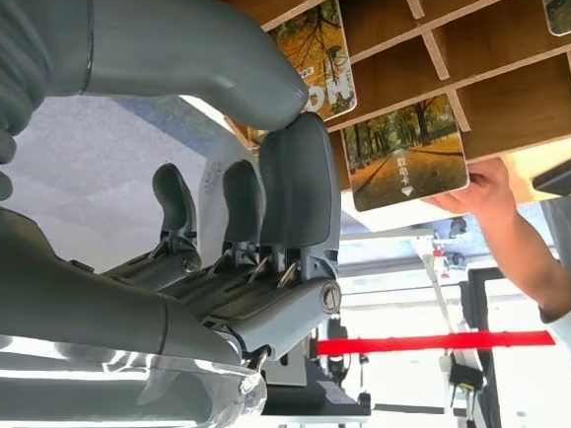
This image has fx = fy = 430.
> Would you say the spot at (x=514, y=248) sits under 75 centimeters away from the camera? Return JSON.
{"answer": true}
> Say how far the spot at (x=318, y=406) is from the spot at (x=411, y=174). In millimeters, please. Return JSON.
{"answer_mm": 778}
